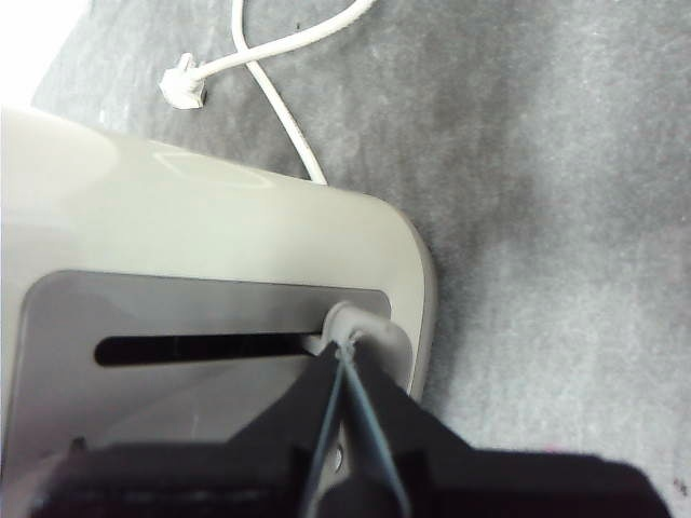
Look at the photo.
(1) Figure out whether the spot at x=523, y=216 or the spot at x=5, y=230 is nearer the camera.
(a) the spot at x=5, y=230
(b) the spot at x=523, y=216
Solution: a
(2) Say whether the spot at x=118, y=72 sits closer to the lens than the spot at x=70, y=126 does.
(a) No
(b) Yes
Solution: a
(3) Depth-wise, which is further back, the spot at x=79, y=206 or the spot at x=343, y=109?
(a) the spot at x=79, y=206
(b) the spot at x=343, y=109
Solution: b
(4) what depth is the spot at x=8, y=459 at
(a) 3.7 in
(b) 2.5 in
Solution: a
